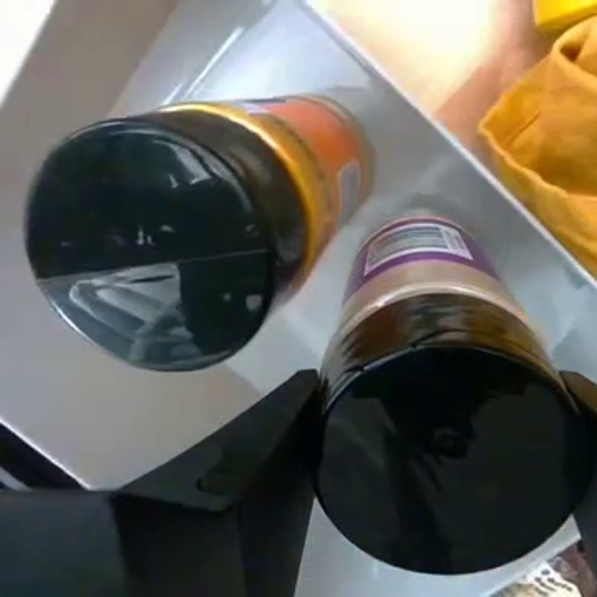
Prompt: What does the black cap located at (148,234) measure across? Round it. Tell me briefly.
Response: My estimate is 2 in.

